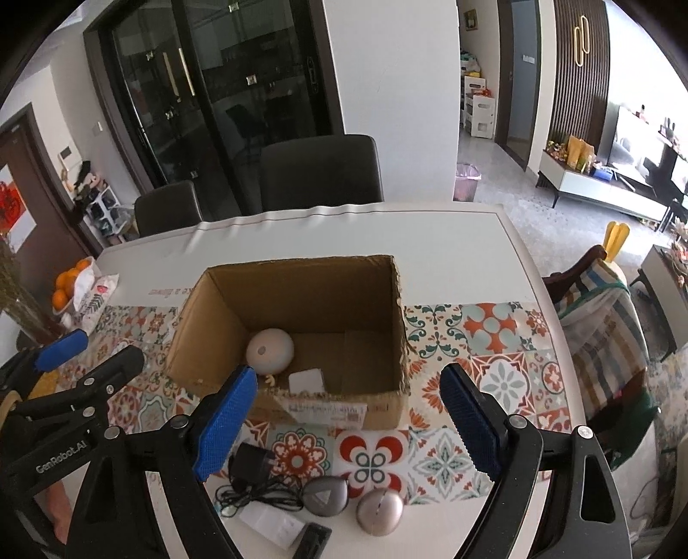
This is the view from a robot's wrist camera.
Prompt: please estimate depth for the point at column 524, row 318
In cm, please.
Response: about 36.1 cm

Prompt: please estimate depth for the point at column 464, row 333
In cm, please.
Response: about 36.5 cm

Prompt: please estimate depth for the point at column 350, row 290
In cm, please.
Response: about 30.6 cm

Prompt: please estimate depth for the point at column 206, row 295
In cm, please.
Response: about 29.6 cm

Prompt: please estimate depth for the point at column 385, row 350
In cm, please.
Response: about 35.2 cm

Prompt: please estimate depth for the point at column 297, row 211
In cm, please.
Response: about 61.5 cm

